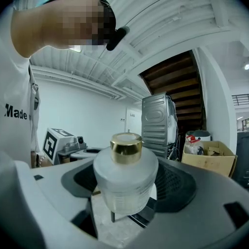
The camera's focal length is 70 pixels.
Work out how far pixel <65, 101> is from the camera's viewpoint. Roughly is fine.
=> 1.8 meters
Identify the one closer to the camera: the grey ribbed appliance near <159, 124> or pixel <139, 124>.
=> the grey ribbed appliance near <159, 124>
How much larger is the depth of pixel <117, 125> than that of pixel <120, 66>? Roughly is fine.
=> 1.3 meters
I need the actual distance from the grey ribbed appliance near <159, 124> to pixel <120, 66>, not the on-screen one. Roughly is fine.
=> 1.7 meters
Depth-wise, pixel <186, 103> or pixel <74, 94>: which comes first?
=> pixel <186, 103>
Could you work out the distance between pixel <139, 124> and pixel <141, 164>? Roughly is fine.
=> 3.6 meters
